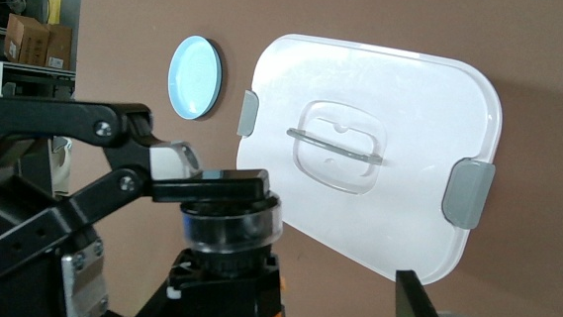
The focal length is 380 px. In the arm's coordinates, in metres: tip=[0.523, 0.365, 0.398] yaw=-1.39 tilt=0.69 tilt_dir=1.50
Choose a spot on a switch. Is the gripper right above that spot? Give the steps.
Switch: at (233, 309)
Going straight down, the gripper lands at: (293, 280)
Gap right in the image: about 0.003 m
Gap up in the image: about -0.001 m
Image right, in the arm's axes = (cos(yaw), sin(yaw)) = (cos(-1.39), sin(-1.39)) = (0.180, -0.984)
Image up, in the arm's axes = (-sin(yaw), cos(yaw)) = (0.984, 0.180)
Move = gap right * image right + gap up * image up = 0.003 * (0.180, -0.984) + (-0.001) * (0.984, 0.180) = (0.000, -0.003) m
Target = tip + move = (0.523, 0.365) + (0.000, -0.003) = (0.523, 0.362) m
Distance to move = sqrt(0.000^2 + (-0.003)^2) = 0.003 m
Lined up (within 0.02 m)? 0.003 < 0.02, so yes
